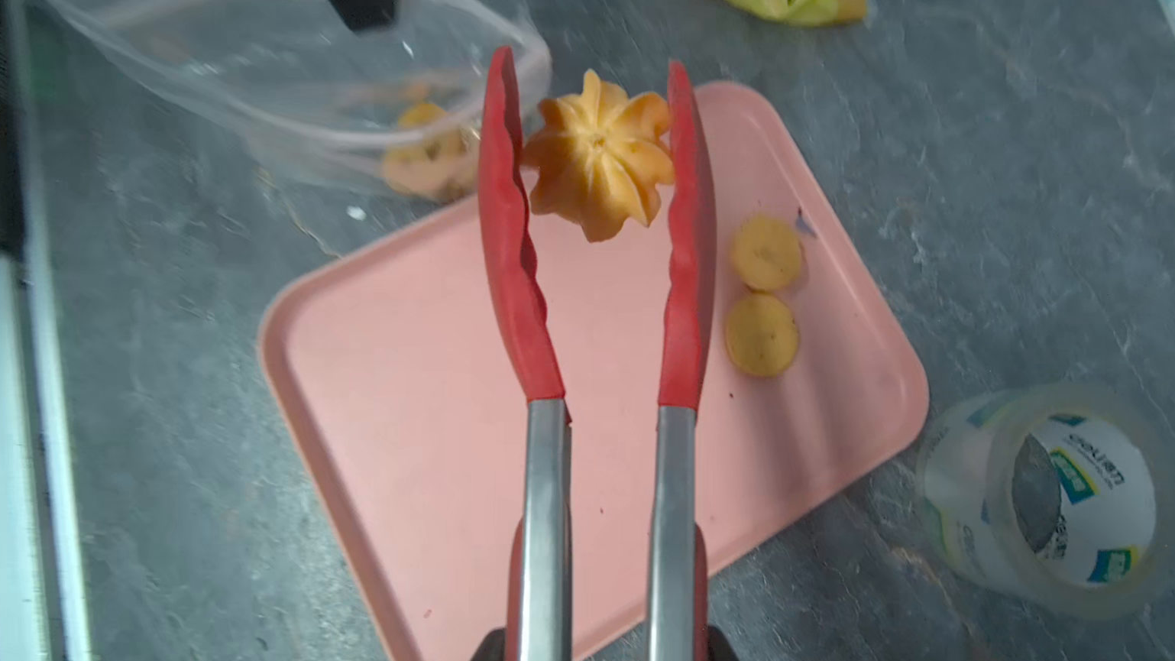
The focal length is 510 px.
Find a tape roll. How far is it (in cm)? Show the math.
Location: (1089, 571)
Edge pixels: (1020, 596), (1077, 384)
Size in pixels = sqrt((1077 - 1020)^2 + (596 - 384)^2) = 220 px
Physical size: about 10.0 cm
Depth = focal length * physical size / size in pixels = 510 * 10.0 / 220 = 23.2 cm
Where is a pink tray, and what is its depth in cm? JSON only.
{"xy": [386, 367], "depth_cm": 26.7}
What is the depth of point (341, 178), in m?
0.282
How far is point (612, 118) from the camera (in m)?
0.136
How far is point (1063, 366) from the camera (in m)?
0.306
